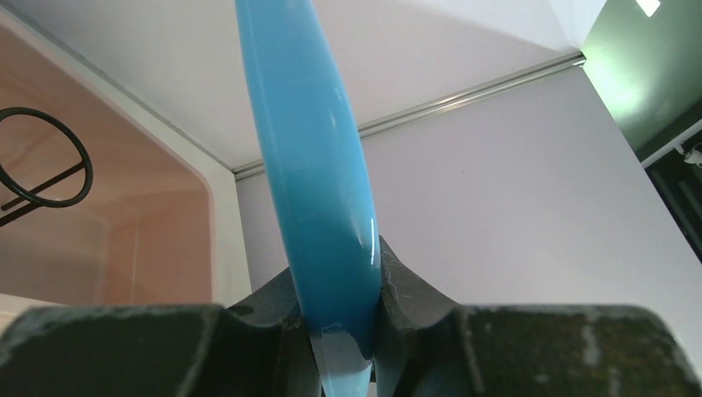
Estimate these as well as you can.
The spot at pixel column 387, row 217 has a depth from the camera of 0.87 meters.
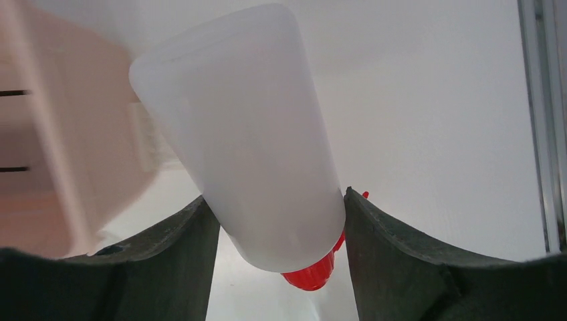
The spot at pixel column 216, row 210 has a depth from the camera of 0.12 meters.
